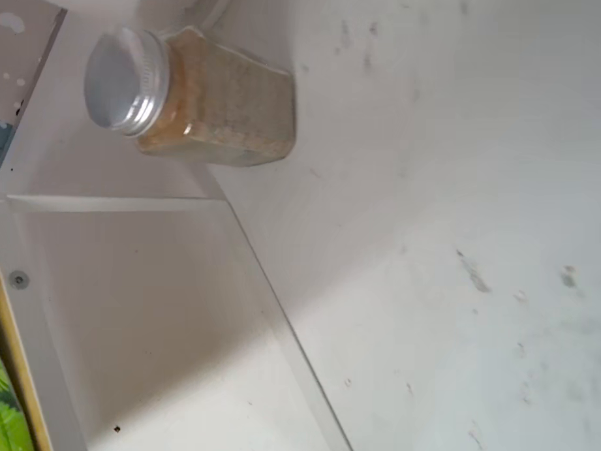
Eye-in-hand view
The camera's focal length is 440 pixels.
the point at (241, 344) or the point at (215, 141) farther away: The point at (241, 344).
distance camera to the point at (246, 326): 286 mm.
less depth (the point at (94, 79) vs the point at (254, 151)): The point at (94, 79).
the point at (396, 131)-the point at (239, 310) closer to camera: The point at (396, 131).
the point at (396, 131)–the point at (215, 141) distance: 92 mm.
the point at (246, 326) to the point at (94, 79) straight line: 170 mm.
